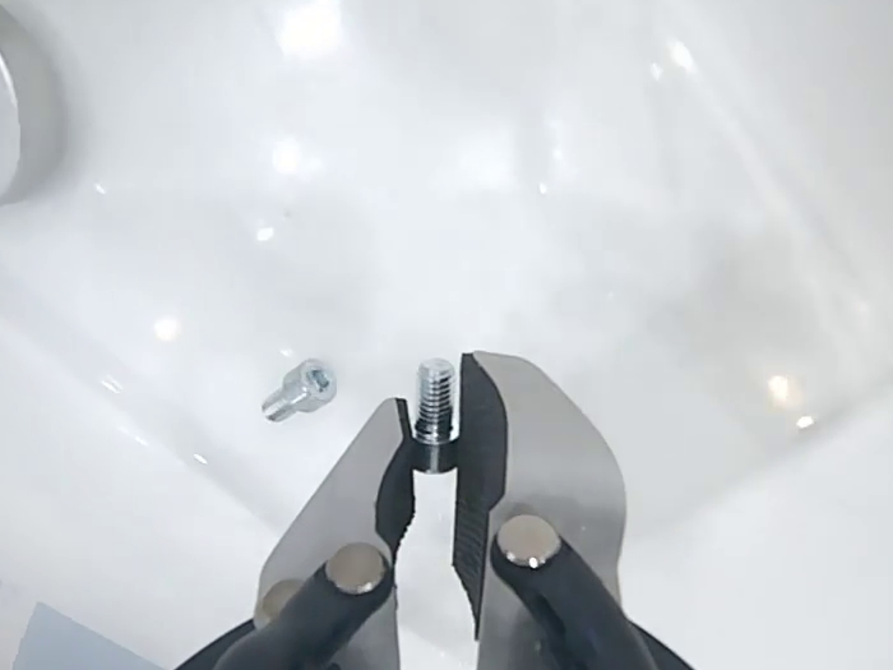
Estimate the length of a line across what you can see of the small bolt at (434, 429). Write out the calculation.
Real size ≈ 2.2 cm
Edges: (434, 359), (434, 474)
Size in pixels = 474 - 359 = 115 px
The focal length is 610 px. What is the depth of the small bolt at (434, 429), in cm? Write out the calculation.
Distance from the camera = focal length × real size / size in pixels = 610 × 2.2 / 115 = 11.7 cm
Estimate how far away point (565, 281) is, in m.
0.161
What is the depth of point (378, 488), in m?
0.101
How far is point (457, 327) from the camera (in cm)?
17.1
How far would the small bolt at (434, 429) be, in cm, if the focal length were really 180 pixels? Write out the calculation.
Distance from the camera = focal length × real size / size in pixels = 180 × 2.2 / 115 = 3.4 cm
